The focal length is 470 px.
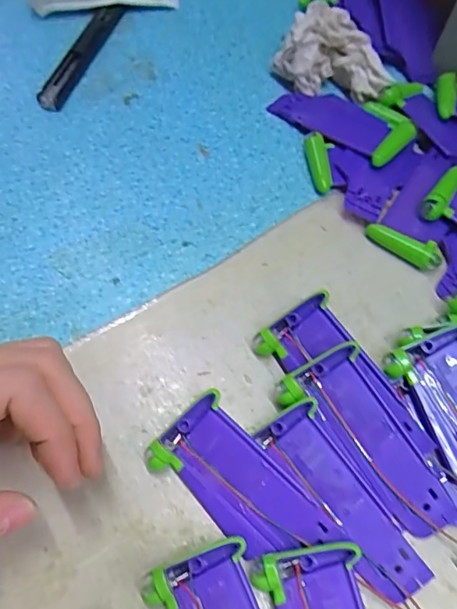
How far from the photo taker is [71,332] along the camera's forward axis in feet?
0.798

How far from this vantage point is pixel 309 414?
215 millimetres

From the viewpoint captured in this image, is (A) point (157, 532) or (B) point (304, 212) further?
(B) point (304, 212)

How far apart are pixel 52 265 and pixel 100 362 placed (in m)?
0.064

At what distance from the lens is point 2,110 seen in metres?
0.311

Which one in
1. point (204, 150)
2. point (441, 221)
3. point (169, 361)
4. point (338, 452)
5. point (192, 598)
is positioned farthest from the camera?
point (204, 150)

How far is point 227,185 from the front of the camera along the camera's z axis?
29.3cm

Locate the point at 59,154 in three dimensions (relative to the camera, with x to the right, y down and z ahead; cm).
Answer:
(-10.3, -9.2, 29.6)

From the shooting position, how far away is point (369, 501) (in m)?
0.203

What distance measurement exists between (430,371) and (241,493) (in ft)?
0.348

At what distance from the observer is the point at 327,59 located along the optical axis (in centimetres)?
32.2

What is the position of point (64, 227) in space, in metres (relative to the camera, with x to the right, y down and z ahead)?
(-0.093, -0.043, 0.272)

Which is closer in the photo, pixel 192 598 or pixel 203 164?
pixel 192 598

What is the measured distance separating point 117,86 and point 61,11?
0.084 meters

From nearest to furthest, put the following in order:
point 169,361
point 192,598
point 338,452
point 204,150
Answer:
point 192,598 < point 338,452 < point 169,361 < point 204,150

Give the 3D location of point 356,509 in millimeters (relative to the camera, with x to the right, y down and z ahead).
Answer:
(56, 89, 202)

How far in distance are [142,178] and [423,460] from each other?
0.714 ft

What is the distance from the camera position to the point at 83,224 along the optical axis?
0.274 meters

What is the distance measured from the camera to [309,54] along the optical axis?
1.019 feet

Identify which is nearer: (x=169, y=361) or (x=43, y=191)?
(x=169, y=361)

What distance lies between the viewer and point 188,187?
0.954 feet

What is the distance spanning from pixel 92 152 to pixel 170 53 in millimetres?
107

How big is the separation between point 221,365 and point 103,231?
0.343ft
